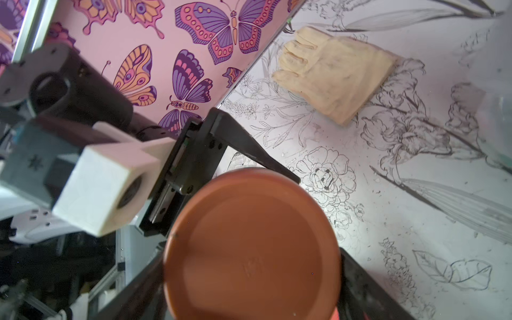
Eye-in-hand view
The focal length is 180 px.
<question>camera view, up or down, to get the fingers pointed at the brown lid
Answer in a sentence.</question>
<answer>Pointing the TCP at the brown lid means moving it in the image up.</answer>
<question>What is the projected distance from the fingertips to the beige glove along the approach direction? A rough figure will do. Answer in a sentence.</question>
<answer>Depth-wise, along the approach, the beige glove lies in front of the fingers by 33cm.</answer>
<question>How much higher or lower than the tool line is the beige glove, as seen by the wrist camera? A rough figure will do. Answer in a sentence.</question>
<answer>The gripper's vertical error to the beige glove, expressed in its own frame, is 7cm up.</answer>
